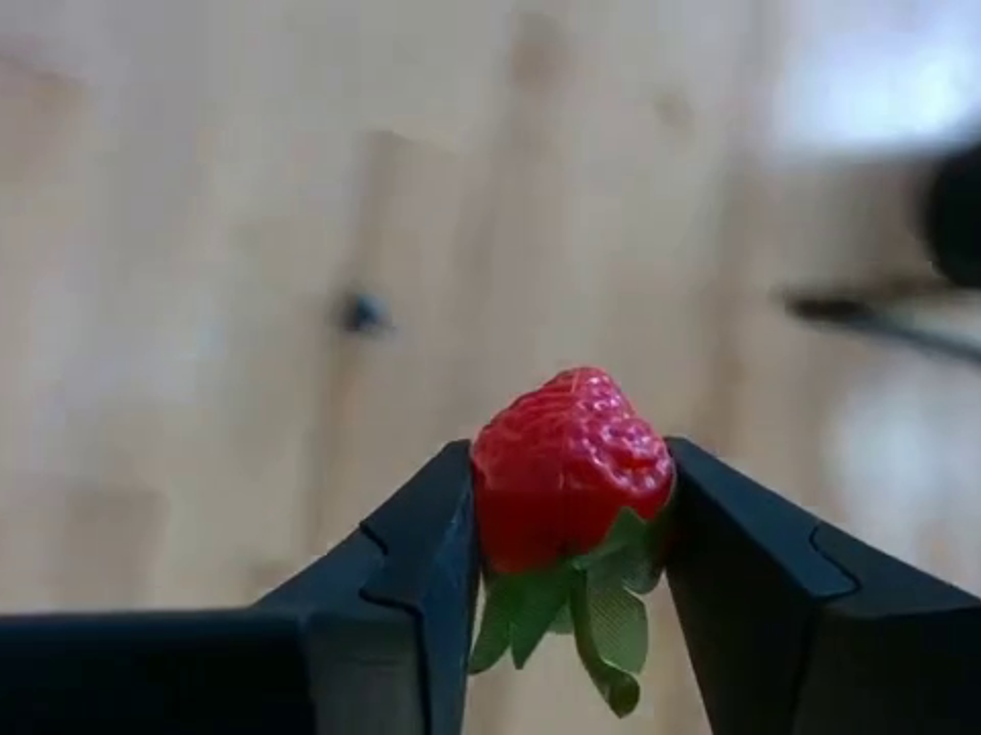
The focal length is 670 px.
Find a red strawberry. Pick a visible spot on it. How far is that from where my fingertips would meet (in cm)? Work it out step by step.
Where the fingertips would meet: pixel (584, 476), depth ~ 10.9 cm
Red strawberry: pixel (571, 458), depth ~ 8.9 cm
Forward = object depth - fingertip depth = 8.9 - 10.9 = -2.0 cm
Right of the fingertips ~ -0.4 cm
Down from the fingertips ~ -0.6 cm
Straight-line distance = sqrt(forward**2 + right**2 + down**2) = sqrt((-2.0)**2 + (-0.4)**2 + (-0.6)**2) = 2.1 cm
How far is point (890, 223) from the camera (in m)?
0.343
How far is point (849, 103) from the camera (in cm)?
33.1
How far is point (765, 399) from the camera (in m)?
0.309
